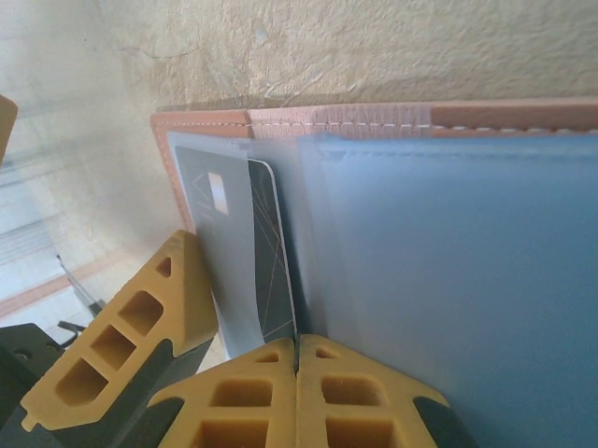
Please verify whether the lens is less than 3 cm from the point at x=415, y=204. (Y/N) N
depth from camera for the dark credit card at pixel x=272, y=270 9.6 cm
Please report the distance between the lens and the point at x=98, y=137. 18.4 cm
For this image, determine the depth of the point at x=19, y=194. 60.9 cm
